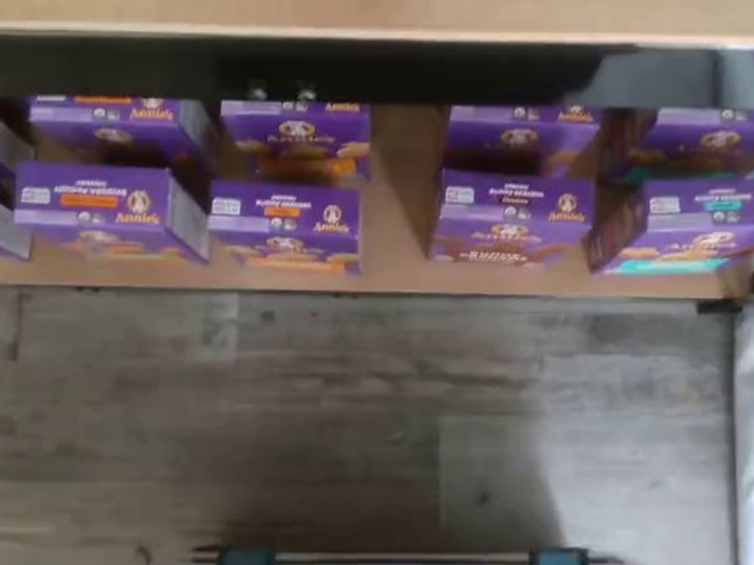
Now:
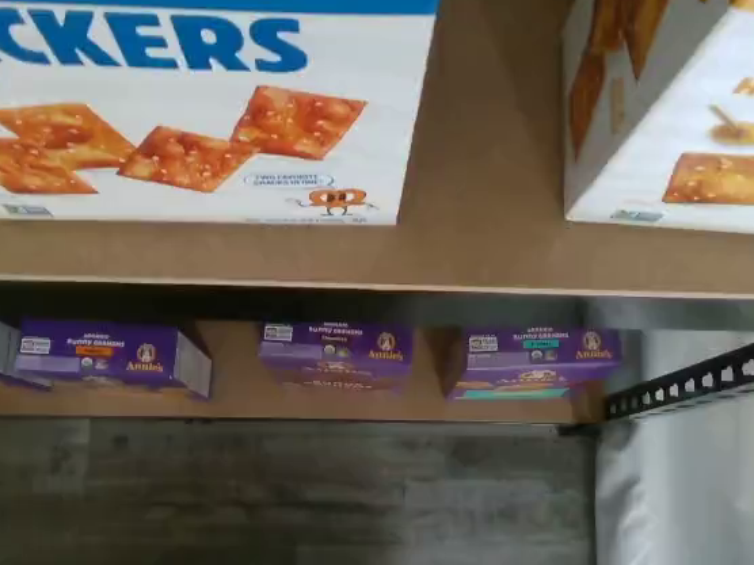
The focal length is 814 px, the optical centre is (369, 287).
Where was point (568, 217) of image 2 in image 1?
out of view
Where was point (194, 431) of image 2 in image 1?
[337, 307]
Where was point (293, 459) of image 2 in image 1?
[434, 335]
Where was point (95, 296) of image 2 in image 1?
[506, 65]
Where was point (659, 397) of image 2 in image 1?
out of view
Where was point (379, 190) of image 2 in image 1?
out of view
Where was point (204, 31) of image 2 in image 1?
out of view
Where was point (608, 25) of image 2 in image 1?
out of view
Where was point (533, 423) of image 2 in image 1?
[677, 299]
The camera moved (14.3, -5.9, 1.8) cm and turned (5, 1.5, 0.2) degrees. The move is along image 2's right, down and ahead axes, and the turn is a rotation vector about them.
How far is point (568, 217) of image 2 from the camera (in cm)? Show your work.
Match in image 1: out of view, so can't triangulate
Estimated depth ≈ 27.9 cm
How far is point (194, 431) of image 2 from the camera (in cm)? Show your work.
Match in image 1: (337, 307)
Lens distortion: small
Corrected for the turn = (337, 307) rotated by (-5, -1.5, -0.2) degrees = (316, 379)
Shift in x = 316 - 194 = 122 px
Pixels from centre = 316 - 369 = -53 px
Depth = (focal length · move right - pixels from centre · move ahead) / shift = (814 · 14.3 - (-53) · 1.8) / 122 = (11640.2 - (-95.4)) / 122 = 11735.6 / 122 = 96.2 cm
